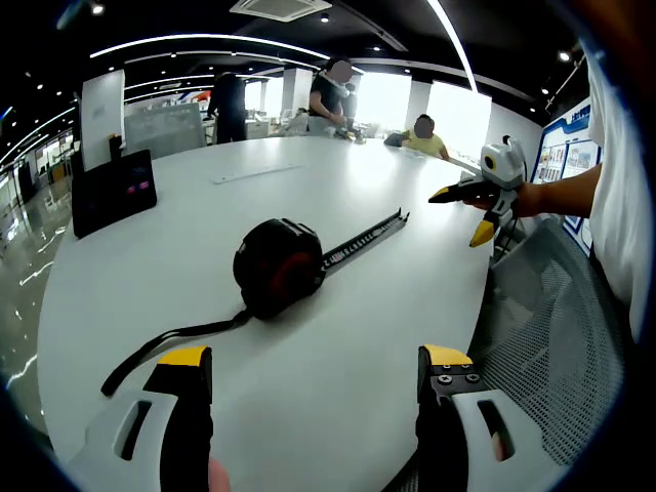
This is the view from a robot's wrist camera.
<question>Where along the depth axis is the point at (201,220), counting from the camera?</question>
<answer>34.2 cm.</answer>
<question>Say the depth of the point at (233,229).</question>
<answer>33.1 cm.</answer>
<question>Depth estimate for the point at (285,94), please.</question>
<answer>493.3 cm.</answer>
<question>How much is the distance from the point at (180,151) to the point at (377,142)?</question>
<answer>151.2 cm.</answer>
